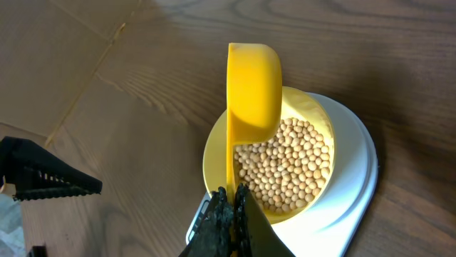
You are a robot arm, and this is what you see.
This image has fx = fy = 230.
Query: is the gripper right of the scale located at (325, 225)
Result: No.
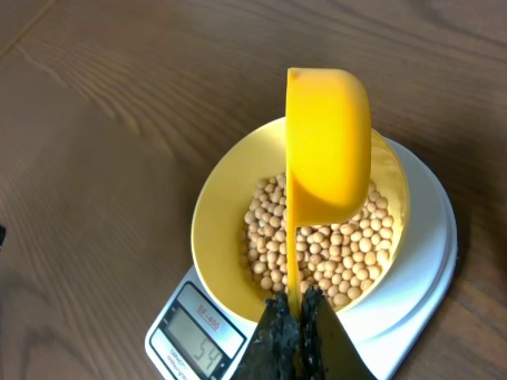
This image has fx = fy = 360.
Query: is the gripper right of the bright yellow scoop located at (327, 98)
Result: No.
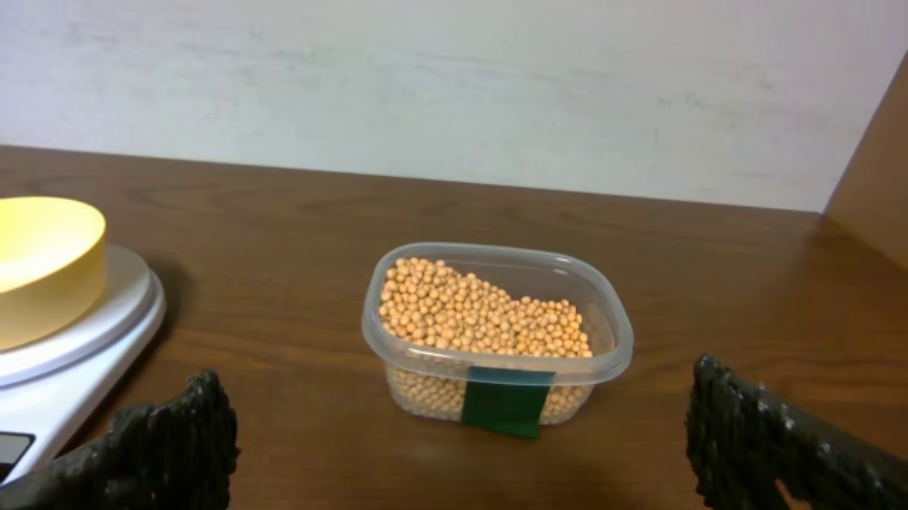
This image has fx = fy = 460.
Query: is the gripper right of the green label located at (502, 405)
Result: No.
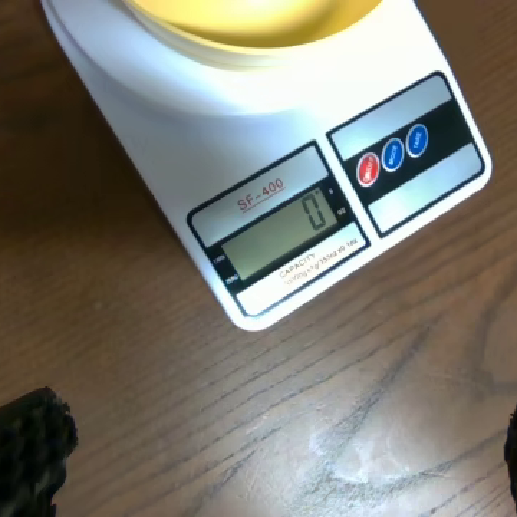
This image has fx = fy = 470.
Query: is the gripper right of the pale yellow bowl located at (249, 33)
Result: Yes.
